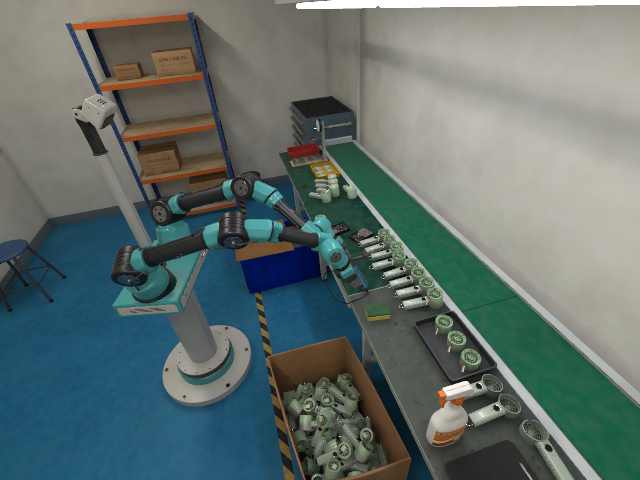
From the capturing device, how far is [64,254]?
3139 millimetres

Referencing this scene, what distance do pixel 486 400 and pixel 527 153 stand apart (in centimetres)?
94.3

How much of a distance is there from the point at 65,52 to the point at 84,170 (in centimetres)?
109.3

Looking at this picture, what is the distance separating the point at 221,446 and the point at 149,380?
66.6cm

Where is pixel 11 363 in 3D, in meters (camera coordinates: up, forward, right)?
(-0.828, 2.165, -2.069)

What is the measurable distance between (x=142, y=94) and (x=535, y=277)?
11.618 ft

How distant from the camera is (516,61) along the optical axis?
1246 mm

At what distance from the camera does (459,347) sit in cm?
114.3

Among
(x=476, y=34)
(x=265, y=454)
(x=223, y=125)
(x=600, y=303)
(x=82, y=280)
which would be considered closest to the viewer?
(x=600, y=303)

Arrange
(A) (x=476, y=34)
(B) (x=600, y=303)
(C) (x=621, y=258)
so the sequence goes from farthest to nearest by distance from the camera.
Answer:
(A) (x=476, y=34) → (B) (x=600, y=303) → (C) (x=621, y=258)

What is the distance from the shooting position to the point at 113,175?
1.260 metres

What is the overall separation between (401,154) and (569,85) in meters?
1.259

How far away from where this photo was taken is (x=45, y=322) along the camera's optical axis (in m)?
2.441

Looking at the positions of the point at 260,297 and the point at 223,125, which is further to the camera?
the point at 223,125

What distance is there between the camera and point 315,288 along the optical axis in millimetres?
2528

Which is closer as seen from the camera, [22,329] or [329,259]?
[329,259]

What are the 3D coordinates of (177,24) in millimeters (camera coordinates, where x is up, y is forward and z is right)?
(1941, 2907, -1284)

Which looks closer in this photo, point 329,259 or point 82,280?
point 329,259

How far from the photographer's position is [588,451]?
35.26 inches

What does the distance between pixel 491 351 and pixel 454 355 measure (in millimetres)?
133

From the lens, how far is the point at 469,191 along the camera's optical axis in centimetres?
167.8

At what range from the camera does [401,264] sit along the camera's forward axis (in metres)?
1.526

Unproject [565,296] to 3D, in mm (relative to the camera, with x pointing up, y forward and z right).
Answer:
(-221, 1262, 960)
